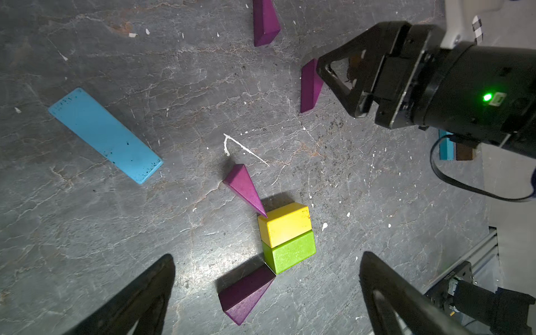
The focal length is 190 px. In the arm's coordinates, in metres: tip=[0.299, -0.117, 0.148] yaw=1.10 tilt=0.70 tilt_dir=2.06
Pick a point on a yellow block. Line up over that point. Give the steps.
Yellow block: at (287, 222)
Spot straight below the gripper: (217, 216)
Gap right in the image ≈ 0.076 m
Gap up in the image ≈ -0.008 m
Image right, in the arm's axes = (cos(yaw), sin(yaw)) = (cos(1.10), sin(1.10)) = (0.454, 0.891)
Image up, in the arm's axes = (-sin(yaw), cos(yaw)) = (-0.891, 0.454)
Move = gap right × image right + gap up × image up = 0.076 × (0.454, 0.891) + (-0.008) × (-0.891, 0.454) = (0.042, 0.064) m
Goal = tip + move = (0.299, -0.117) + (0.042, 0.064) = (0.341, -0.053) m
Length of the move = √(0.042² + 0.064²) = 0.077 m
Lined up to begin with (within 0.02 m)? 0.077 ≥ 0.02, so no
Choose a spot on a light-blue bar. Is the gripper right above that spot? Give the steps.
Light-blue bar: at (79, 112)
Spot straight below the gripper: (217, 216)
Gap right in the image ≈ -0.118 m
Gap up in the image ≈ 0.091 m
Image right, in the arm's axes = (cos(yaw), sin(yaw)) = (cos(1.10), sin(1.10)) = (0.454, 0.891)
Image up, in the arm's axes = (-sin(yaw), cos(yaw)) = (-0.891, 0.454)
Move = gap right × image right + gap up × image up = -0.118 × (0.454, 0.891) + 0.091 × (-0.891, 0.454) = (-0.135, -0.064) m
Goal = tip + move = (0.299, -0.117) + (-0.135, -0.064) = (0.164, -0.181) m
Length of the move = √((-0.135)² + (-0.064)²) = 0.149 m
Lined up (within 0.02 m)? 0.149 ≥ 0.02, so no
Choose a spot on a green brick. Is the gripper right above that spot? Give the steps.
Green brick: at (281, 257)
Spot straight below the gripper: (217, 216)
Gap right in the image ≈ 0.069 m
Gap up in the image ≈ -0.046 m
Image right, in the arm's axes = (cos(yaw), sin(yaw)) = (cos(1.10), sin(1.10)) = (0.454, 0.891)
Image up, in the arm's axes = (-sin(yaw), cos(yaw)) = (-0.891, 0.454)
Move = gap right × image right + gap up × image up = 0.069 × (0.454, 0.891) + (-0.046) × (-0.891, 0.454) = (0.072, 0.041) m
Goal = tip + move = (0.299, -0.117) + (0.072, 0.041) = (0.371, -0.076) m
Length of the move = √(0.072² + 0.041²) = 0.083 m
Lined up (within 0.02 m)? 0.083 ≥ 0.02, so no
